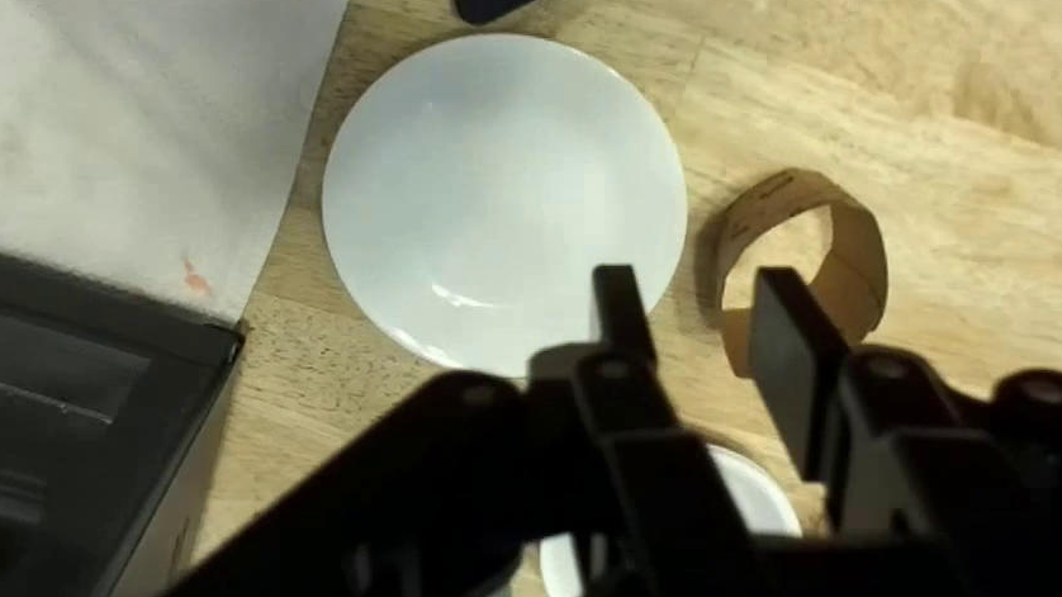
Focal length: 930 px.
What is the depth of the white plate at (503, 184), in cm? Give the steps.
Physical size ≈ 17.0 cm
Opposite edges: (342, 281), (658, 115)
Size in pixels = √((658 − 342)² + (281 − 115)²) = 357 px
Depth = focal length × physical size / size in pixels = 930 × 17.0 / 357 = 44.3 cm
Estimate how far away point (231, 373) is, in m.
0.45
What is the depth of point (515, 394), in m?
0.12
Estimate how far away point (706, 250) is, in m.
0.46
